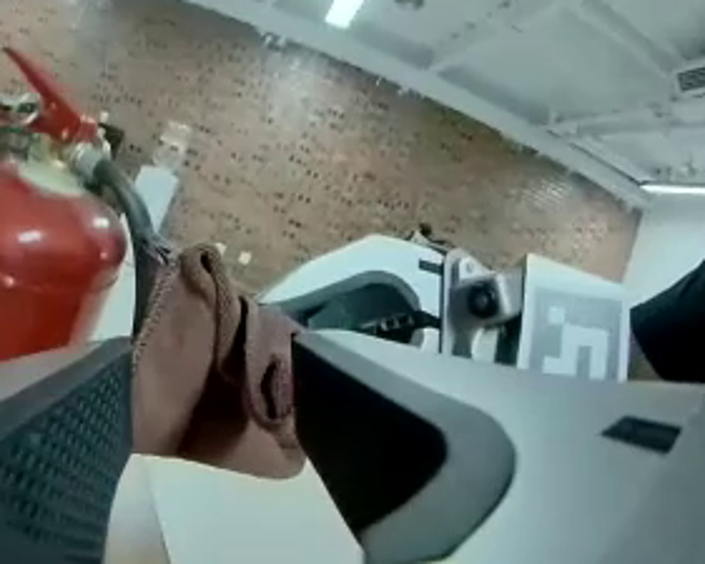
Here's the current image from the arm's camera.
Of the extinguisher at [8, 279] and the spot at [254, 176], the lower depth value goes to the extinguisher at [8, 279].
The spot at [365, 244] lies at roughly 22 cm from the camera.
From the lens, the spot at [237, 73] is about 292 cm away.
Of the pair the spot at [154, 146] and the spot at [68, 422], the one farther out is the spot at [154, 146].
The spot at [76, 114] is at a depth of 16 cm.
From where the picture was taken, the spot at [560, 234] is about 455 cm away.
